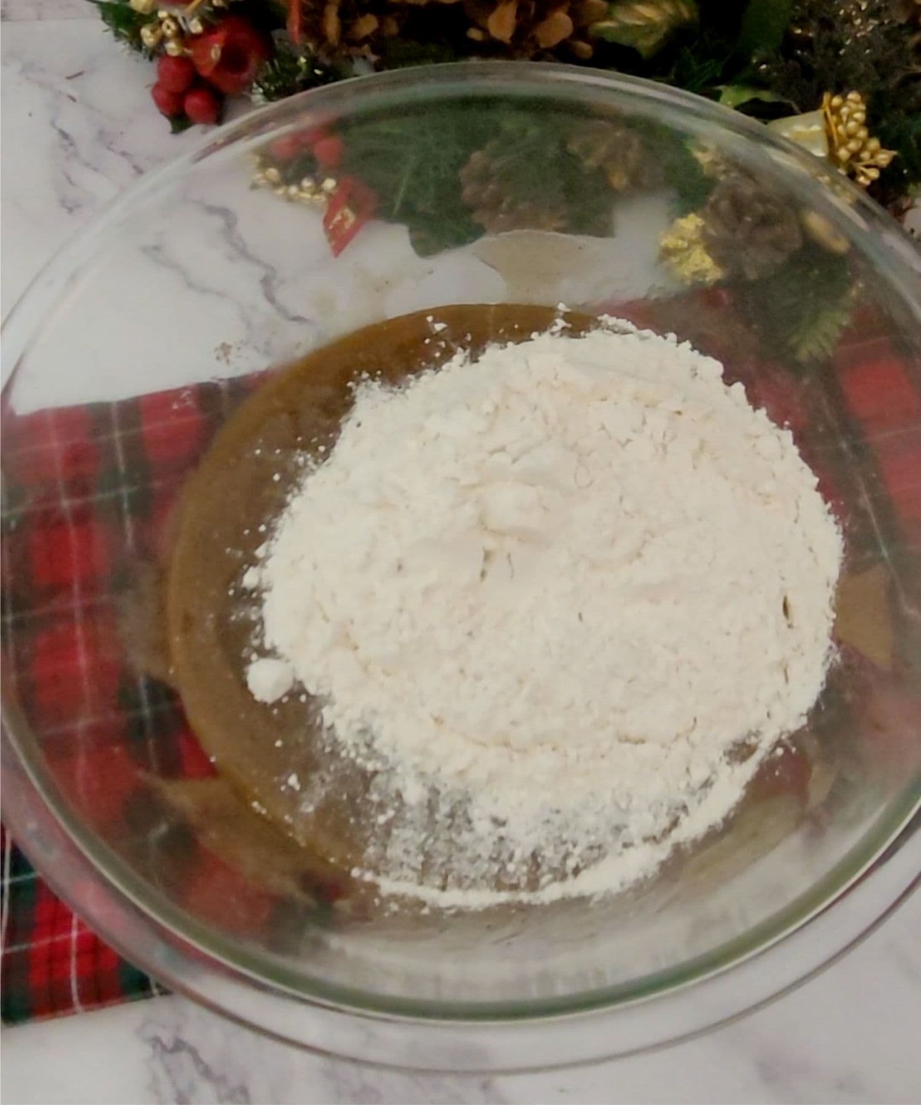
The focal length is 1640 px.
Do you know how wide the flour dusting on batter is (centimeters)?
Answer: 16.7cm
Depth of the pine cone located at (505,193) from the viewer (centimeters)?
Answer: 49.2cm
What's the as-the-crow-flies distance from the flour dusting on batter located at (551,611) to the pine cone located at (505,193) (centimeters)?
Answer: 13.6cm
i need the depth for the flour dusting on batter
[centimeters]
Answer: 43.8cm
